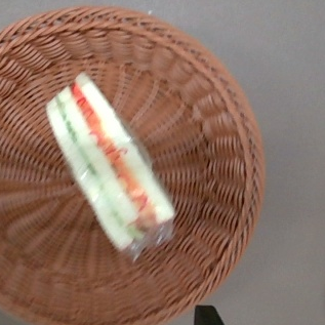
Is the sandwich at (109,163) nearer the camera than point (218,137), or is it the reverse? The sandwich at (109,163)
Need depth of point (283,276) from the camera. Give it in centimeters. About 43.7 centimeters
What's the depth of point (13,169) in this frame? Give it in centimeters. About 36.7 centimeters
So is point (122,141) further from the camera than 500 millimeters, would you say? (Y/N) N
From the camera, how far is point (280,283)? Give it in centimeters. About 43.9 centimeters
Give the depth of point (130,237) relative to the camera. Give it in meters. About 0.269 meters
